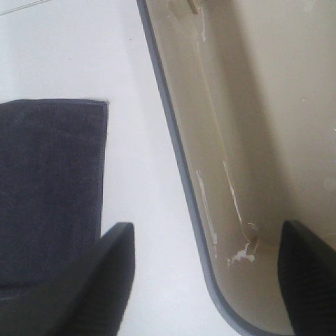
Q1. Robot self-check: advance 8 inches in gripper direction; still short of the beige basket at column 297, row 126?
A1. yes

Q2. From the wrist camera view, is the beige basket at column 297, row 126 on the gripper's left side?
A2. no

